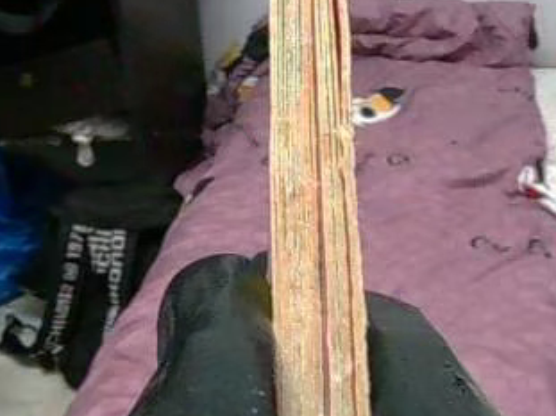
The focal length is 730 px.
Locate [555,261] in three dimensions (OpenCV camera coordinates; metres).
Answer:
(0.289, 0.057, 0.769)

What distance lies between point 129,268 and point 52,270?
0.13m

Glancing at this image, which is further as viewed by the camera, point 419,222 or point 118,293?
point 118,293

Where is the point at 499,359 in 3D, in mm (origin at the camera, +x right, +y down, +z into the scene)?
(187, 129, 614)

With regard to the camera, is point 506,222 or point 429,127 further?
point 429,127

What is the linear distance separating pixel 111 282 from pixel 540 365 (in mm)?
721

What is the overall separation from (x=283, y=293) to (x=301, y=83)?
3.4cm

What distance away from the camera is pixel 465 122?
3.424 ft

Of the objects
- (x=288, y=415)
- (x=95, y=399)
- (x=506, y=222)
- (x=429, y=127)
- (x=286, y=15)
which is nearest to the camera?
(x=288, y=415)

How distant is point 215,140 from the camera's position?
1381 millimetres

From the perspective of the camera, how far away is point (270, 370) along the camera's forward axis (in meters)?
0.07

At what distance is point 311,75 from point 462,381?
0.05 meters

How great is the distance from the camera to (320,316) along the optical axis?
0.07 m

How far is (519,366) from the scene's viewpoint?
60.5 cm

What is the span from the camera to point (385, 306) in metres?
0.09

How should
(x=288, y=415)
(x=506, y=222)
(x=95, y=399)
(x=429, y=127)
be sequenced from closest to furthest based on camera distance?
(x=288, y=415)
(x=95, y=399)
(x=506, y=222)
(x=429, y=127)

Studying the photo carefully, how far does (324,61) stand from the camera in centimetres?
10.1

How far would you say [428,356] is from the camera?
0.244 ft

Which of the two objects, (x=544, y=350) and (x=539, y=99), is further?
(x=539, y=99)

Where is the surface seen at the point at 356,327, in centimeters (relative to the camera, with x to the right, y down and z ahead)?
(0.8, 1.2, 7.3)

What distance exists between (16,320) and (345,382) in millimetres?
1380

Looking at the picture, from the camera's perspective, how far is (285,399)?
73 mm

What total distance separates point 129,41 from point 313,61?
3.350 ft
